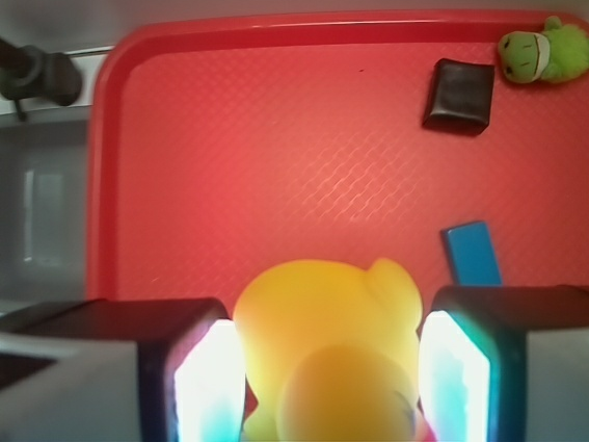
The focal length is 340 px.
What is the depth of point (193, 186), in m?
0.261
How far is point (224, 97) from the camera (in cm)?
26.3
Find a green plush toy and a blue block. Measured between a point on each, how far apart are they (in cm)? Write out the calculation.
Green plush toy: pixel (557, 54), depth ≈ 21.8 cm
Blue block: pixel (470, 249), depth ≈ 23.2 cm
Offset across the image ≈ 14.3 cm
Depth offset = 23.2 − 21.8 = 1.4 cm
Total distance = √(offset across the image² + depth offset²) = √(14.3² + 1.4²) = 14.4 cm
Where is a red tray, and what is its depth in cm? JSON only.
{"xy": [257, 143], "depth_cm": 26.0}
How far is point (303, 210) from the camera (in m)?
0.254
